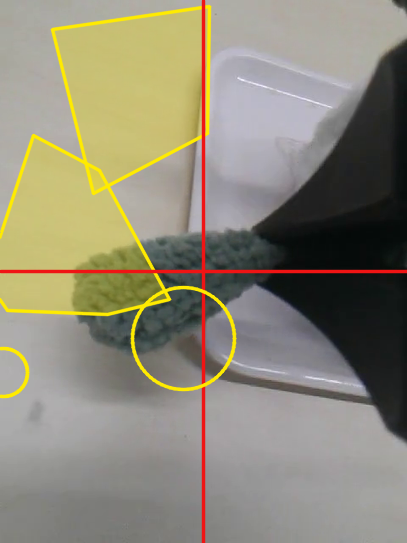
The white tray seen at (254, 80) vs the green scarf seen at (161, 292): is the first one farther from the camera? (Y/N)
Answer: Y
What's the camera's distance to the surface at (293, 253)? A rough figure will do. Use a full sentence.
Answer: The estimated depth of the surface at (293, 253) from the camera is 0.11 metres.
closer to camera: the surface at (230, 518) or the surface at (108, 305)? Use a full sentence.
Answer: Of the surface at (230, 518) and the surface at (108, 305), the one in front from the camera's view is the surface at (108, 305).
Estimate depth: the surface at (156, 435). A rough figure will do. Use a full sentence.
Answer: The distance between the lens and the surface at (156, 435) is 0.16 metres.
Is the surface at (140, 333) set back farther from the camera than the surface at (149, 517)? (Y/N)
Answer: N
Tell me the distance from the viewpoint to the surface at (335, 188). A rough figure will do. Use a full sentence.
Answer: From where the picture was taken, the surface at (335, 188) is about 0.07 metres away.
